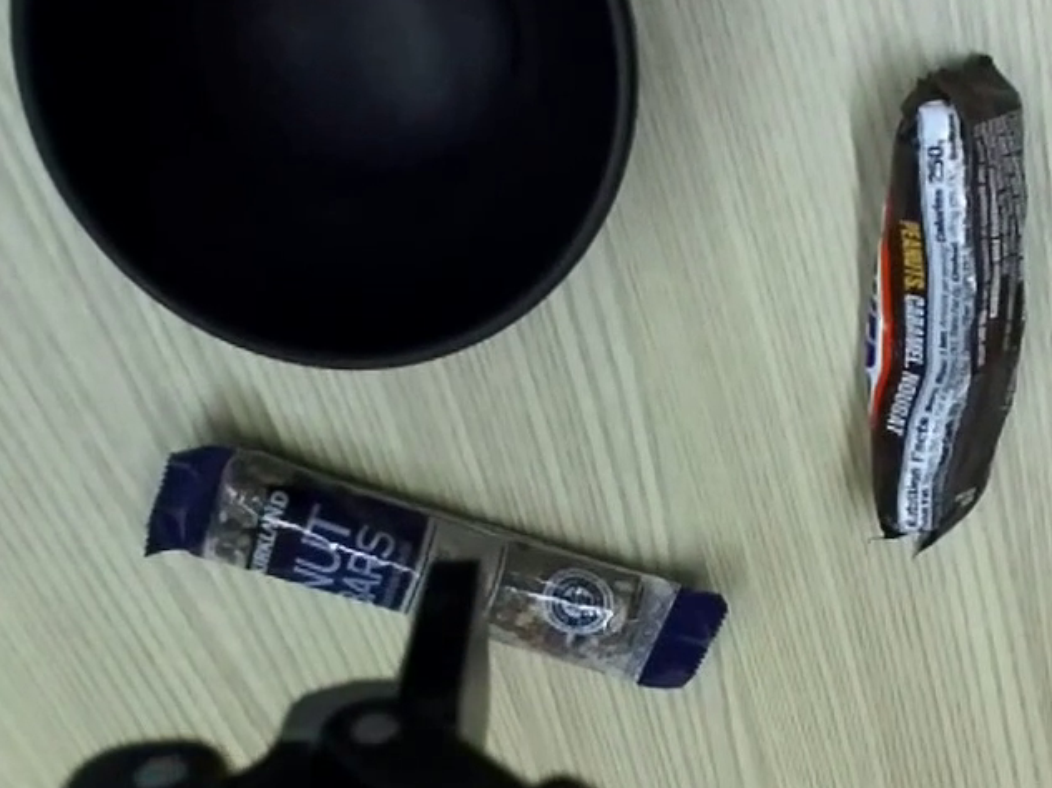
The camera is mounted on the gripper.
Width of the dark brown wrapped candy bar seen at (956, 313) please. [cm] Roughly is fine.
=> 4 cm
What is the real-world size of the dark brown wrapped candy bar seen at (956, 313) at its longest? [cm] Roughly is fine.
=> 13 cm
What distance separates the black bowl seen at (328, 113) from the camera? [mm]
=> 285 mm
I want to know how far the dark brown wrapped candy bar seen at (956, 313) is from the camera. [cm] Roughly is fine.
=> 30 cm
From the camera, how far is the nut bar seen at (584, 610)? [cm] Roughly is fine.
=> 34 cm
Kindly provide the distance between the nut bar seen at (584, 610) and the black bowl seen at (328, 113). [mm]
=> 150 mm
